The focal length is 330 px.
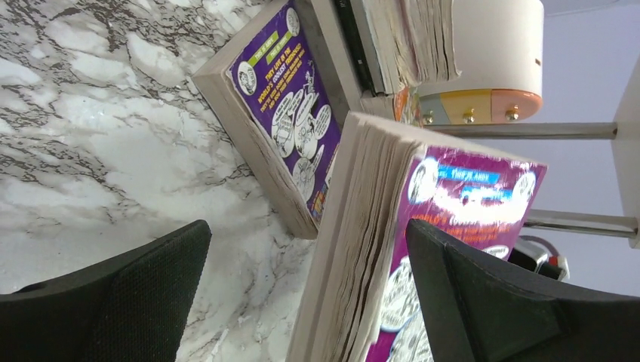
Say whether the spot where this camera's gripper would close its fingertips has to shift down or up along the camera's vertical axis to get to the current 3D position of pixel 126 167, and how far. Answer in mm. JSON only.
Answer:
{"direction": "up", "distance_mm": 29}

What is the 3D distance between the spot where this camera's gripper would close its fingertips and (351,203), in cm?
2.3

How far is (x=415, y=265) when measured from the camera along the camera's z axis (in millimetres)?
138

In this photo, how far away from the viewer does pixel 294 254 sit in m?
0.357

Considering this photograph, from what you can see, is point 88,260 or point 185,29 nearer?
point 88,260

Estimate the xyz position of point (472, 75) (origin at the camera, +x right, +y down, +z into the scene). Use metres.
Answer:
(0.246, -0.181, 0.535)

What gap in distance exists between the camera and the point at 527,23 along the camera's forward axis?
0.530 meters

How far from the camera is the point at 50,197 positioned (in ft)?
0.513

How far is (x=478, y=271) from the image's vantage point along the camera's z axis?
85 millimetres

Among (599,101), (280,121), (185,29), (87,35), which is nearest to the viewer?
(87,35)

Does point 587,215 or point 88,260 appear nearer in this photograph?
point 88,260

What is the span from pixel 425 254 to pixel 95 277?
106 millimetres

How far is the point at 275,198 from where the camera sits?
0.307m

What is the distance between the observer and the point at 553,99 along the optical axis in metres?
0.746

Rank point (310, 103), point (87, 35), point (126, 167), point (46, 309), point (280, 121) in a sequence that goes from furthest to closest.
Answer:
point (310, 103), point (280, 121), point (126, 167), point (87, 35), point (46, 309)

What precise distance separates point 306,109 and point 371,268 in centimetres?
19.9

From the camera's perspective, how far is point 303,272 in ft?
1.236

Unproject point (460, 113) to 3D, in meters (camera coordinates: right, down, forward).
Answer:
(0.263, -0.138, 0.626)

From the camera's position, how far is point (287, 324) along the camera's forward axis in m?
0.353

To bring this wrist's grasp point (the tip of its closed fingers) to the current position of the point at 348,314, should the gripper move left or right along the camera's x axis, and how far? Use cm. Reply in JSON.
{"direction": "right", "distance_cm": 2.0}

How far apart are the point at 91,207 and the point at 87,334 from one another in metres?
0.126

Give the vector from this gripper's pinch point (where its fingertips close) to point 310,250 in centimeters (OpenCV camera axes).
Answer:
(-0.8, 5.8, 23.9)

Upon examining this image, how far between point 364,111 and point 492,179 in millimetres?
174

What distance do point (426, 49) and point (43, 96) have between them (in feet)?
0.793

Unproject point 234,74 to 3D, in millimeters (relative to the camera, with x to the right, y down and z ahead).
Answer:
(-59, -74, 217)

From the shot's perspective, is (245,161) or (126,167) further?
(245,161)

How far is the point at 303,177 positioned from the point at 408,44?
146 millimetres
